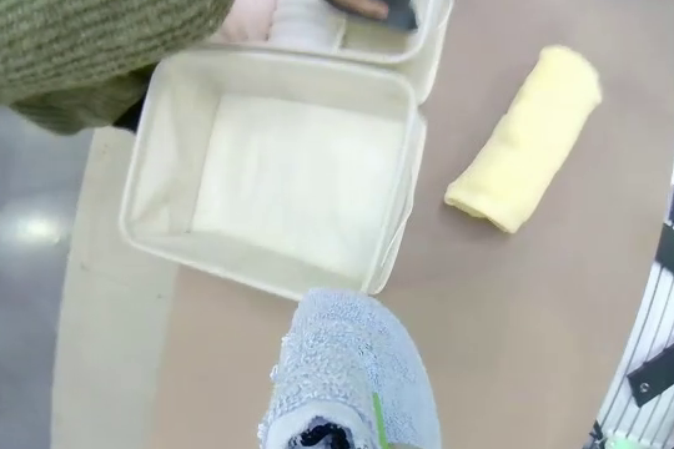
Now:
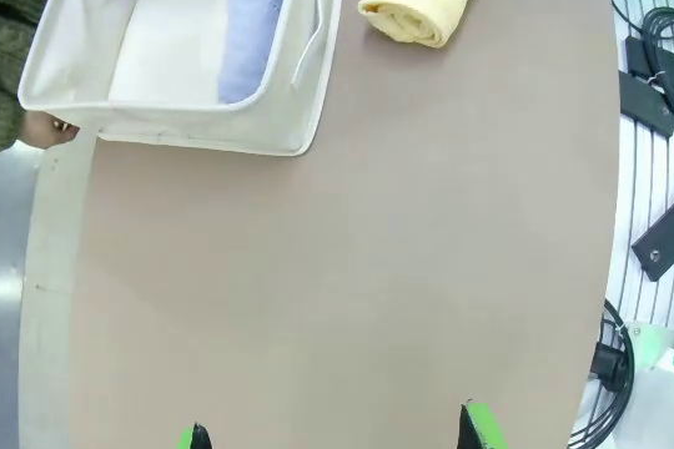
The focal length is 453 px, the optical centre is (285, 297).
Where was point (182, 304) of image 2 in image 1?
[257, 397]
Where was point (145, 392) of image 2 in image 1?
out of view
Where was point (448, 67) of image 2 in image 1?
[509, 243]
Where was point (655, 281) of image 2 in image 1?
[639, 406]
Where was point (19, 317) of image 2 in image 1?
[60, 290]
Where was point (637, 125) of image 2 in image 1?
[662, 270]
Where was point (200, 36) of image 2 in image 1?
[290, 161]
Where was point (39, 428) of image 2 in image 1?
[73, 395]
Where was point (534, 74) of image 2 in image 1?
[581, 259]
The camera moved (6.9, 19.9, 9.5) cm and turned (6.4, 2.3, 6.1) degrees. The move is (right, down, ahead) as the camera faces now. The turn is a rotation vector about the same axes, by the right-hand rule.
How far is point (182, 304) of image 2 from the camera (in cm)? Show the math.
Same point in image 1: (257, 397)
Lens distortion: small
With the camera's turn undone = (257, 397) rotated by (-6.4, -2.3, -6.1) degrees = (251, 455)
Parallax in y = 455 - 304 = 151 px
Pixels from centre = 455 - 297 = 158 px
Depth = (focal length · move down - pixels from centre · move ahead) / parallax = (453 · 19.9 - 158 · 9.5) / 151 = (9014.7 - 1501) / 151 = 7513.7 / 151 = 49.8 cm
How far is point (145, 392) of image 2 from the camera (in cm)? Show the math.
Same point in image 1: out of view, so can't triangulate
Depth ≈ 51.1 cm
